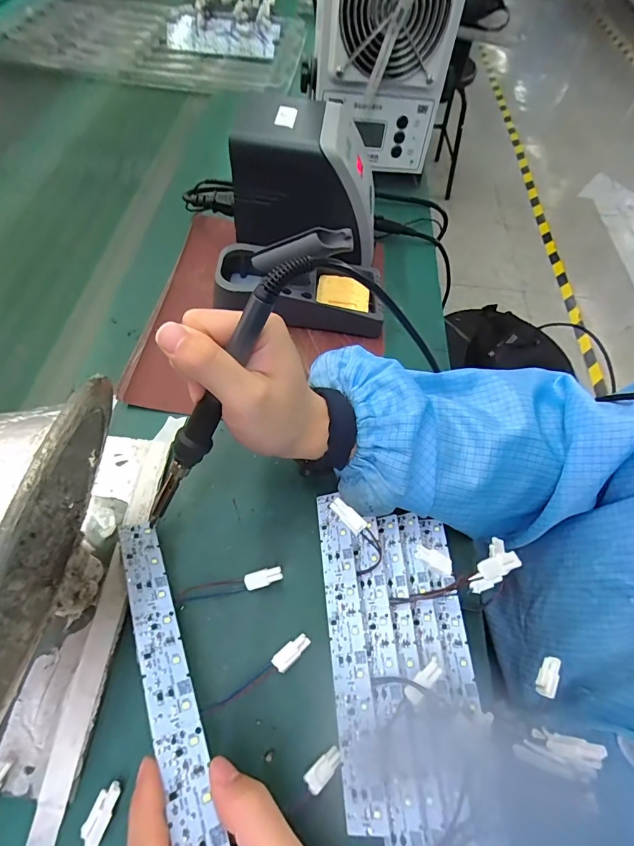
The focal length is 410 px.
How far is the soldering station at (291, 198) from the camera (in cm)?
40.9
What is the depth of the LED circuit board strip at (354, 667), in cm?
26.8
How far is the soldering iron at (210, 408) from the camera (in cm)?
24.2
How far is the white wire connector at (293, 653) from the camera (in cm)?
26.4
